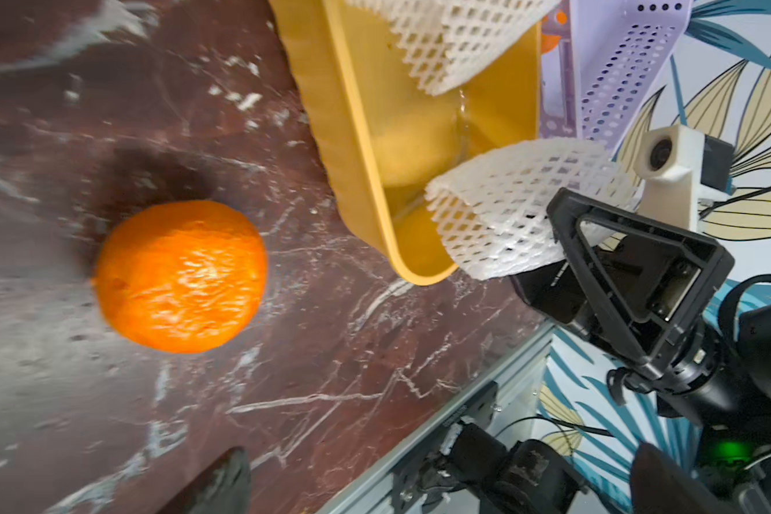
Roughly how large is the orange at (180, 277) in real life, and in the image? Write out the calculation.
Real size ~ 5.9 cm
Edges: (180, 202), (180, 352)
Size in pixels = 352 - 202 = 150 px
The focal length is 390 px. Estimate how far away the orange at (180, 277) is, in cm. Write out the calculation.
Distance from the camera = focal length * real size / size in pixels = 390 * 5.9 / 150 = 15.3 cm
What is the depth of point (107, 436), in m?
0.19
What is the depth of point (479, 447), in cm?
44.9
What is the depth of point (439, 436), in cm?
45.3
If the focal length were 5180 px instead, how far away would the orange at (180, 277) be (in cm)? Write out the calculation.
Distance from the camera = focal length * real size / size in pixels = 5180 * 5.9 / 150 = 203.7 cm
